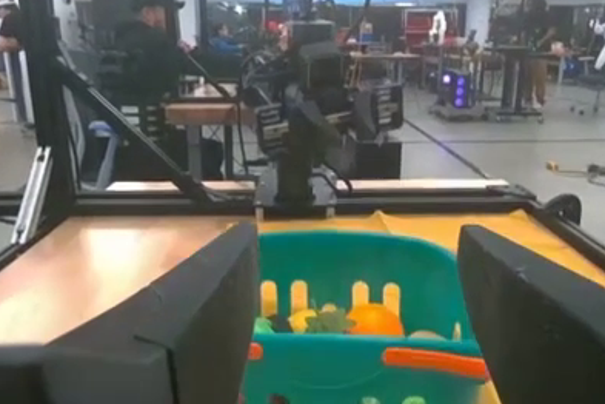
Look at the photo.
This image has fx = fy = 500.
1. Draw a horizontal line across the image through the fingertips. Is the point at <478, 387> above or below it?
below
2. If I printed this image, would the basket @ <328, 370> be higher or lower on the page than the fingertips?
lower
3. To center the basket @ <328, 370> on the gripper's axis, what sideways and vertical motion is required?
left: 1 millimetre, down: 140 millimetres
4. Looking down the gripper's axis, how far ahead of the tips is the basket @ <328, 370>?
121 millimetres
